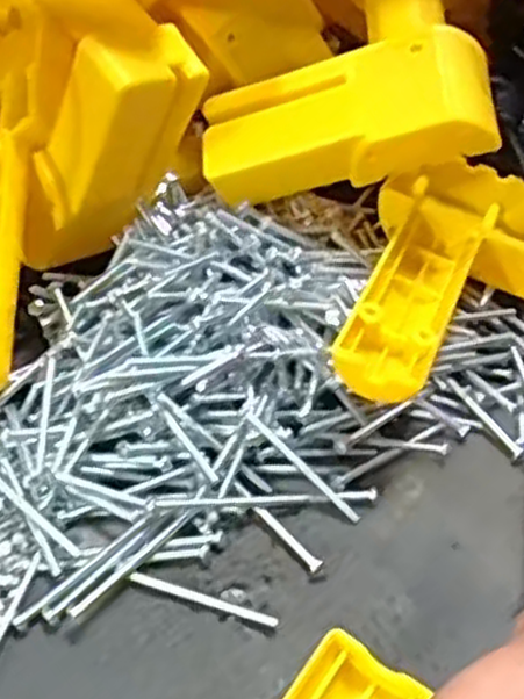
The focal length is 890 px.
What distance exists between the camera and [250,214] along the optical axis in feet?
1.182

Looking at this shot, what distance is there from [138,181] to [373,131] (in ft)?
0.315

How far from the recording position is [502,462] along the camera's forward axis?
13.54 inches

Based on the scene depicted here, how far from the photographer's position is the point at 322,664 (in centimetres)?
24.4

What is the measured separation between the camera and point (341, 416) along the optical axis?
342 millimetres

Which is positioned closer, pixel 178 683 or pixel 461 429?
pixel 178 683

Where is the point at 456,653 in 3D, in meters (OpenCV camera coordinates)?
(0.063, 0.099, 0.292)

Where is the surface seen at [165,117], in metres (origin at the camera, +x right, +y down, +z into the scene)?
(-0.036, -0.086, 0.326)

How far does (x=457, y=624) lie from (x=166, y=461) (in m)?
0.115

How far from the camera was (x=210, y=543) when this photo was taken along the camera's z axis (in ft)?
0.998

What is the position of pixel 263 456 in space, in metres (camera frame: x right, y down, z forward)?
(0.000, 0.040, 0.332)

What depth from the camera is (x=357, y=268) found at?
36.4 cm

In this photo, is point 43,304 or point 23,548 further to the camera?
point 43,304

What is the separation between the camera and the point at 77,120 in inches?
12.68

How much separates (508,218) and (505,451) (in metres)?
0.115

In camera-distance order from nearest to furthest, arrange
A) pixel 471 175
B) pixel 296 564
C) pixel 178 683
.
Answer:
1. pixel 178 683
2. pixel 296 564
3. pixel 471 175

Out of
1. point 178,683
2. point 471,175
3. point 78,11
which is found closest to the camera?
point 178,683

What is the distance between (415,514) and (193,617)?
8.9cm

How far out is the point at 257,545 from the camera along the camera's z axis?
12.21 inches

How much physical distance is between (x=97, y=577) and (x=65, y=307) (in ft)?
0.355

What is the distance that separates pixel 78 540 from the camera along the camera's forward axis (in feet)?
1.027

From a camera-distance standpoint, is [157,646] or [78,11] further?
[78,11]
